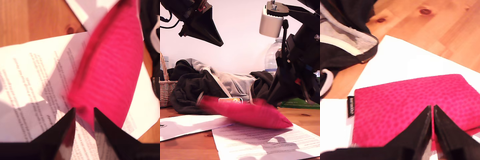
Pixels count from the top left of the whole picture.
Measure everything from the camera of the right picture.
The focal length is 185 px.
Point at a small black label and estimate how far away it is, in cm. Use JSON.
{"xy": [350, 106], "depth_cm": 30.5}
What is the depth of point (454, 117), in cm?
25.3
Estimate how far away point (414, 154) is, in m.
0.073
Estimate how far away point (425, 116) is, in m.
0.110
